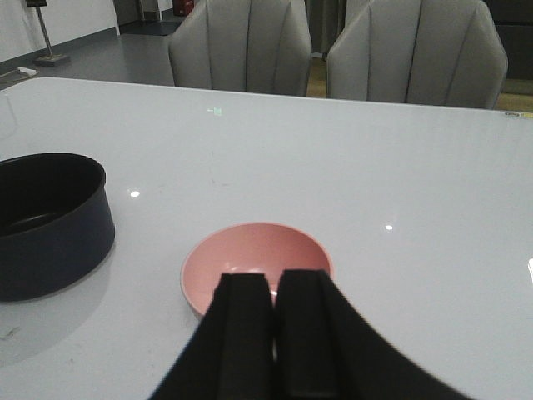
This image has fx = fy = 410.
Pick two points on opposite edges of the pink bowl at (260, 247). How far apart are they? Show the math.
Physical size ≈ 13.4 cm
Edge pixels: (180, 278), (322, 246)
Apparent size = √((322 - 180)² + (278 - 246)²) = 146 px
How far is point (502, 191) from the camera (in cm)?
56.9
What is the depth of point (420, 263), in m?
0.450
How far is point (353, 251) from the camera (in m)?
0.469
